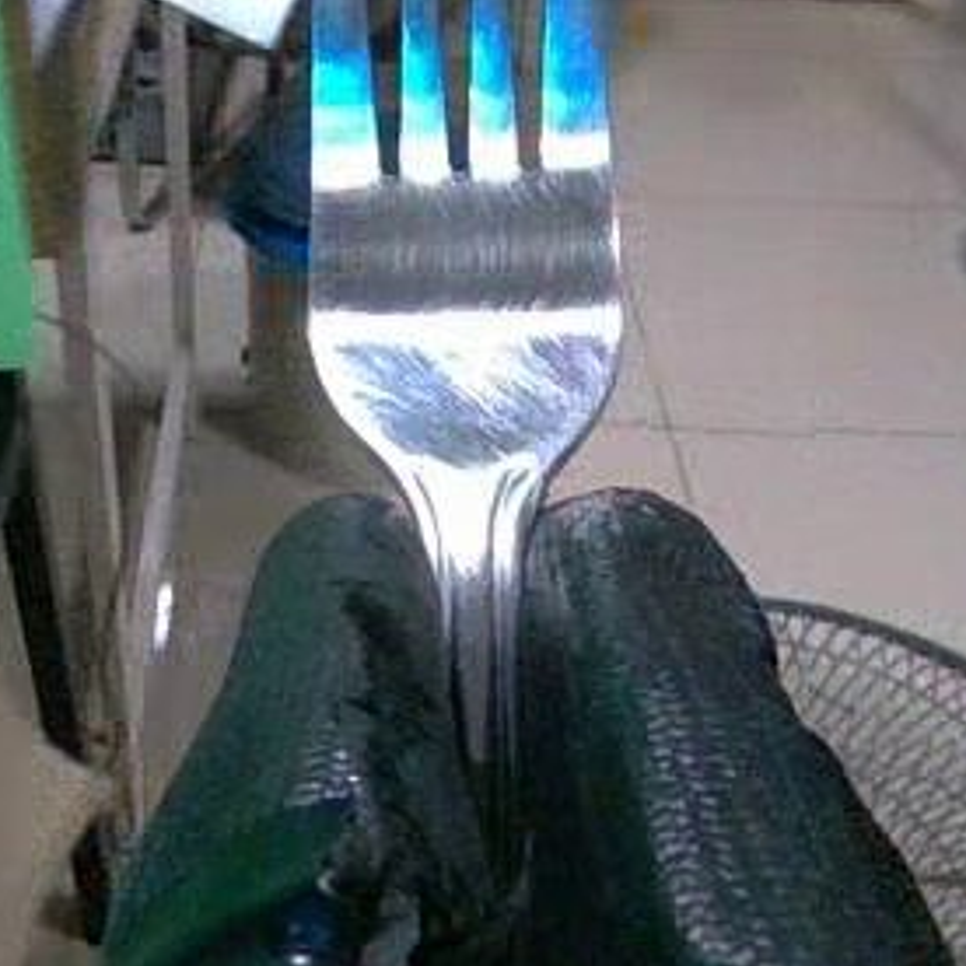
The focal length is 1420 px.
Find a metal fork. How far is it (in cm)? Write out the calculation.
Location: (463, 327)
Endpoints: (309, 283), (617, 283)
Span in the image = 617 - 309 = 308 px
Real span ≈ 2.5 cm
Distance from the camera = focal length × real span / span in the image = 1420 × 2.5 / 308 = 11.5 cm
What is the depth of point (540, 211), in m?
0.114
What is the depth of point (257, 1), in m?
0.593
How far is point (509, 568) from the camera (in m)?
0.098
